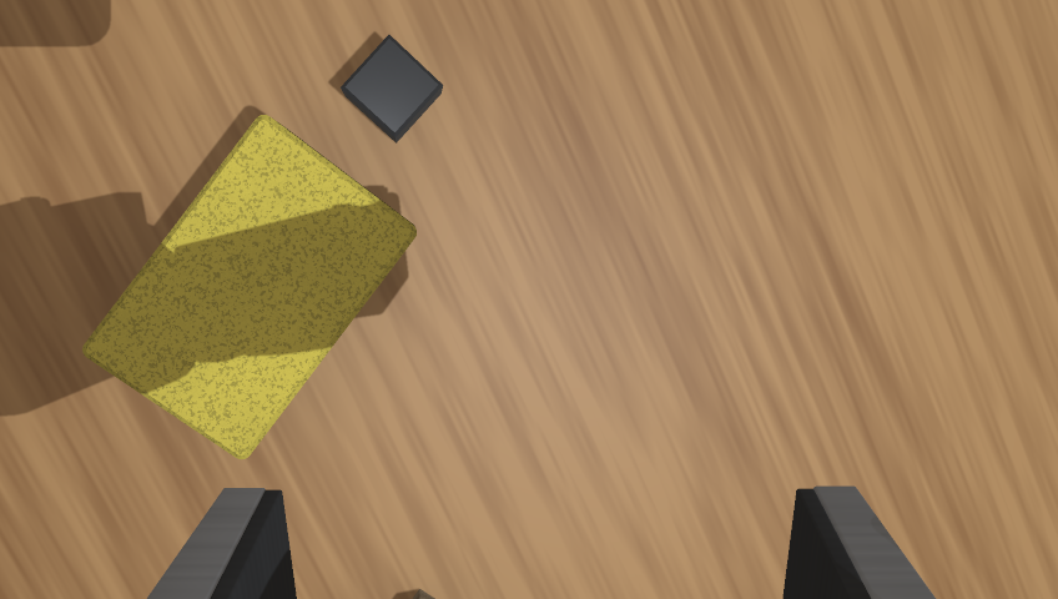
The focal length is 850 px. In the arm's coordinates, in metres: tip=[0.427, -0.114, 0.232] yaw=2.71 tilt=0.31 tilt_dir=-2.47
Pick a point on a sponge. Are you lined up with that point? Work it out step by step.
Sponge: pixel (251, 288)
Going straight down, the gripper lands at: (449, 315)
Offset right in the picture ~ -0.072 m
Offset up in the picture ~ 0.017 m
Picture right, in the arm's axes = (cos(yaw), sin(yaw)) = (cos(2.71), sin(2.71)) = (-0.908, 0.418)
Picture up, in the arm's axes = (-sin(yaw), cos(yaw)) = (-0.418, -0.908)
Move = offset right * picture right + offset up * picture up = -0.072 * (-0.908, 0.418) + 0.017 * (-0.418, -0.908) = (0.058, -0.046) m
New position = tip + move = (0.427, -0.114) + (0.058, -0.046) = (0.485, -0.160) m
Distance to move = sqrt(0.058**2 + (-0.046)**2) = 0.074 m
Lined up (within 0.02 m)? 0.074 >= 0.02, so no
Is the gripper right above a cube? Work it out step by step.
Cube: pixel (392, 89)
Going straight down, the gripper lands at: (449, 315)
Offset right in the picture ~ -0.021 m
Offset up in the picture ~ 0.088 m
Picture right, in the arm's axes = (cos(yaw), sin(yaw)) = (cos(2.71), sin(2.71)) = (-0.908, 0.418)
Picture up, in the arm's axes = (-sin(yaw), cos(yaw)) = (-0.418, -0.908)
Move = offset right * picture right + offset up * picture up = -0.021 * (-0.908, 0.418) + 0.088 * (-0.418, -0.908) = (-0.018, -0.089) m
New position = tip + move = (0.427, -0.114) + (-0.018, -0.089) = (0.409, -0.203) m
Distance to move = sqrt((-0.018)**2 + (-0.089)**2) = 0.091 m
Lined up (within 0.02 m)? 0.091 >= 0.02, so no
